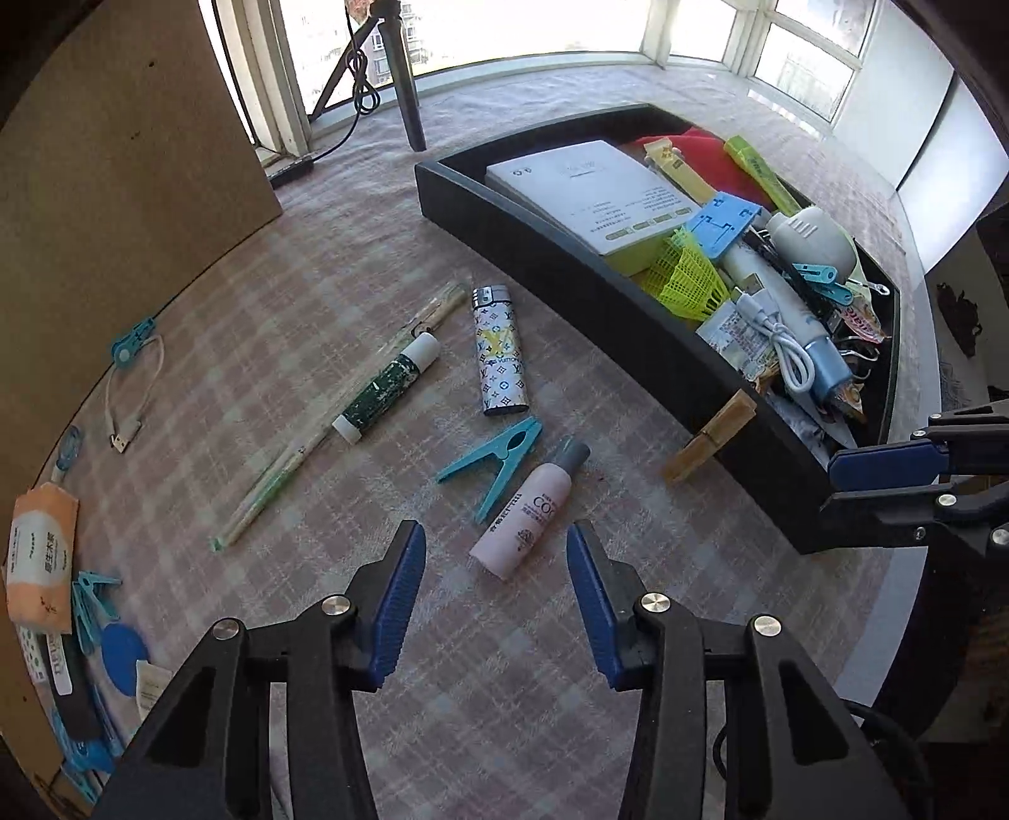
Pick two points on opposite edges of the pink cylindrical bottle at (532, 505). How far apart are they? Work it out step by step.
Physical span ≈ 2.0 cm
Edges: (515, 491), (552, 520)
Apparent span = √((552 − 515)² + (520 − 491)²) = 47 px
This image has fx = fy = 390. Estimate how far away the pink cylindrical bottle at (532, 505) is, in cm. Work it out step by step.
Distance = focal length × physical span / apparent span = 390 × 2.0 / 47 = 16.6 cm
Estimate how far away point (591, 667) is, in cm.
14.9
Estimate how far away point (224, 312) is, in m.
0.225
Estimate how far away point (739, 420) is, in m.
0.139
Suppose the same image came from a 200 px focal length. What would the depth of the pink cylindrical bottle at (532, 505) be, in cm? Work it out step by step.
Distance = focal length × physical span / apparent span = 200 × 2.0 / 47 = 8.5 cm
